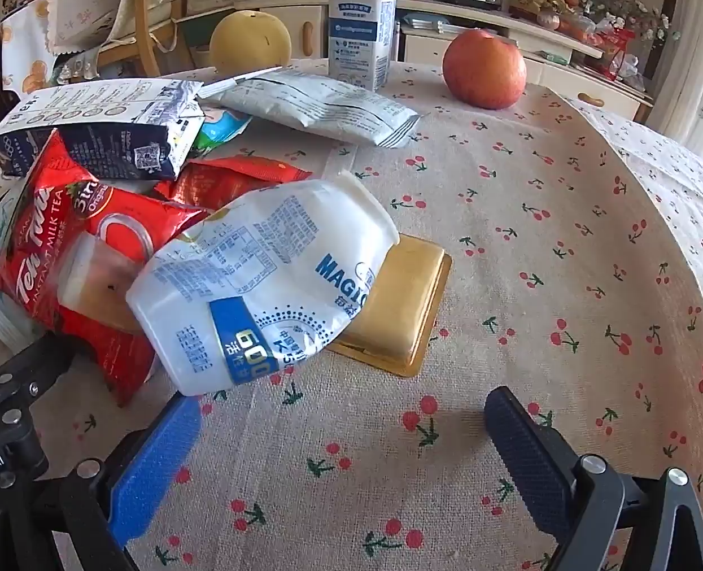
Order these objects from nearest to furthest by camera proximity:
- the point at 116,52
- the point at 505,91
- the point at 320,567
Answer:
1. the point at 320,567
2. the point at 505,91
3. the point at 116,52

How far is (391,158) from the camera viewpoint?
0.668 ft

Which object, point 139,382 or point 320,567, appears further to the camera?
point 139,382

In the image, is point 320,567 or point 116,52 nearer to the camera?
point 320,567

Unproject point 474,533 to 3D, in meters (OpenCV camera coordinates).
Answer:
(0.040, 0.079, 0.086)

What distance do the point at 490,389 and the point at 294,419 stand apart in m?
0.07

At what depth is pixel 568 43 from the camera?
35.88 inches

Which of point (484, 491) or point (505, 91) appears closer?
point (484, 491)

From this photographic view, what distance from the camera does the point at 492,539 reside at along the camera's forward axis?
84 millimetres

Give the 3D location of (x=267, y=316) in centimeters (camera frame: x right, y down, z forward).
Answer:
(-2.4, 0.9, 9.9)

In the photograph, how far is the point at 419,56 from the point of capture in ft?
3.54

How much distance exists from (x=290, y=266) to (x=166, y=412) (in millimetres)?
59

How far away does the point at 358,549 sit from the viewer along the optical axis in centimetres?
8.4

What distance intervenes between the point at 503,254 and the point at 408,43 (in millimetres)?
1255

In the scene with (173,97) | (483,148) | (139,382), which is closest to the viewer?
(139,382)

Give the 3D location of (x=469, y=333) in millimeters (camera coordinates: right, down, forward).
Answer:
(47, 19, 131)

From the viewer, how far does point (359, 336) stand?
0.12 m

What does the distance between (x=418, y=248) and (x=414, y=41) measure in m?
1.27

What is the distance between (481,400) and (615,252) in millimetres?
135

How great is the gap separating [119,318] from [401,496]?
0.366 ft

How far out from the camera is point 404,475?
9.9 centimetres

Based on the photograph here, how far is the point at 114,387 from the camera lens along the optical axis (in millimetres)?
111

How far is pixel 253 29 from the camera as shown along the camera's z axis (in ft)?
0.80
